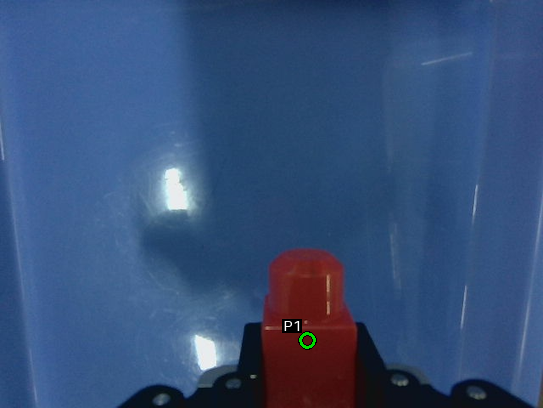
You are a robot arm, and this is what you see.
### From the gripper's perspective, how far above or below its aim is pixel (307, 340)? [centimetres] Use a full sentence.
Aligning the fingers with pixel (307, 340), as seen in the wrist camera, takes a vertical move of 1.7cm up.

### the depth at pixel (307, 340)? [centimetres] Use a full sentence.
The distance between the camera and pixel (307, 340) comes out to 12.9cm.

